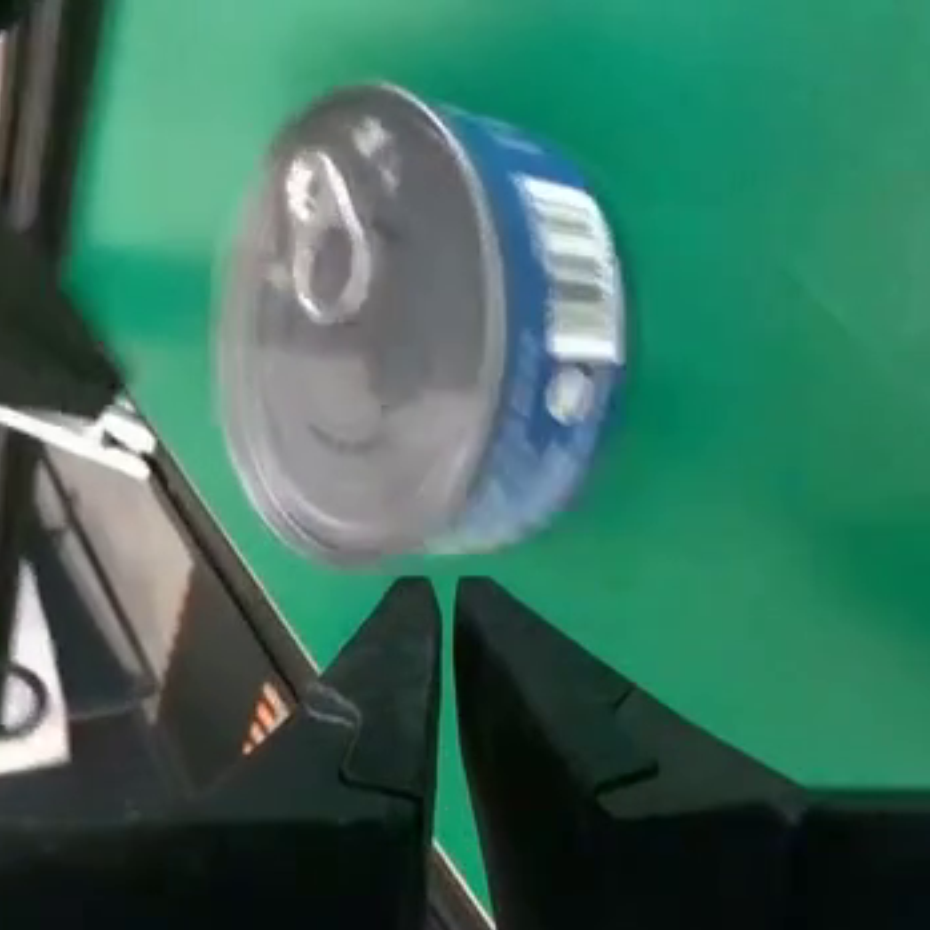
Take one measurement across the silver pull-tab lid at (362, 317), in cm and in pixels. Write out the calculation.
True size ≈ 7.9 cm
Endpoints: (362, 89), (362, 555)
Apparent size = 555 - 89 = 466 px
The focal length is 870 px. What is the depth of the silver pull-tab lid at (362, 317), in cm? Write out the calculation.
Distance from the camera = focal length · true size / apparent size = 870 · 7.9 / 466 = 14.7 cm
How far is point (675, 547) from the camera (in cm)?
14.5
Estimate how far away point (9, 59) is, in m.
0.357
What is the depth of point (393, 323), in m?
0.143
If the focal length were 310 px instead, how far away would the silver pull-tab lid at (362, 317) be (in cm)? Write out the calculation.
Distance from the camera = focal length · true size / apparent size = 310 · 7.9 / 466 = 5.3 cm
